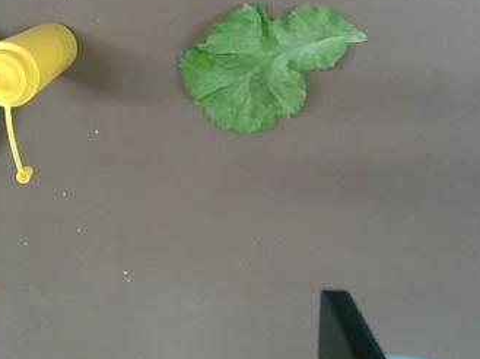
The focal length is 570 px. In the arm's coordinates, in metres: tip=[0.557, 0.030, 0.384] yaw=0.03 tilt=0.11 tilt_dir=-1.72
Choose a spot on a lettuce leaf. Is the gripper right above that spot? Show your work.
Lettuce leaf: at (245, 73)
Spot straight below the gripper: (189, 71)
Error right in the picture ≈ 0.054 m
Error up in the picture ≈ -0.003 m
Picture right, in the arm's axes = (cos(yaw), sin(yaw)) = (cos(0.03), sin(0.03)) = (1.000, 0.030)
Picture up, in the arm's axes = (-sin(yaw), cos(yaw)) = (-0.030, 1.000)
Move = error right × picture right + error up × picture up = 0.054 × (1.000, 0.030) + (-0.003) × (-0.030, 1.000) = (0.054, -0.001) m
New position = tip + move = (0.557, 0.030) + (0.054, -0.001) = (0.611, 0.029) m
Length of the move = √(0.054² + (-0.001)²) = 0.054 m
Lined up (within 0.02 m)? 0.054 ≥ 0.02, so no
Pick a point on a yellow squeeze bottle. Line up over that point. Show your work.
Yellow squeeze bottle: at (15, 66)
Spot straight below the gripper: (189, 71)
Error right in the picture ≈ -0.115 m
Error up in the picture ≈ 0.030 m
Picture right, in the arm's axes = (cos(yaw), sin(yaw)) = (cos(0.03), sin(0.03)) = (1.000, 0.030)
Picture up, in the arm's axes = (-sin(yaw), cos(yaw)) = (-0.030, 1.000)
Move = error right × picture right + error up × picture up = -0.115 × (1.000, 0.030) + 0.030 × (-0.030, 1.000) = (-0.116, 0.027) m
New position = tip + move = (0.557, 0.030) + (-0.116, 0.027) = (0.441, 0.057) m
Length of the move = √((-0.116)² + 0.027²) = 0.119 m
Lined up before moving (within 0.02 m)? 0.119 ≥ 0.02, so no
